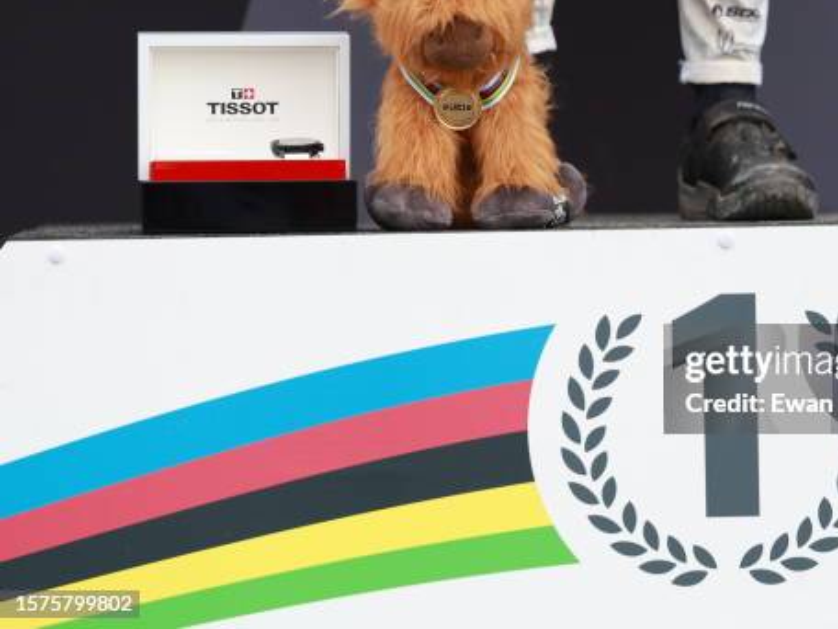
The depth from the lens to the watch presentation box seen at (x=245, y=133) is 222 cm.
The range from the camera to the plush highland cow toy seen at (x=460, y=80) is 221 cm.
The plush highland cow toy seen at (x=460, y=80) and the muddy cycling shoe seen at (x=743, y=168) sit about 30 cm from each other.
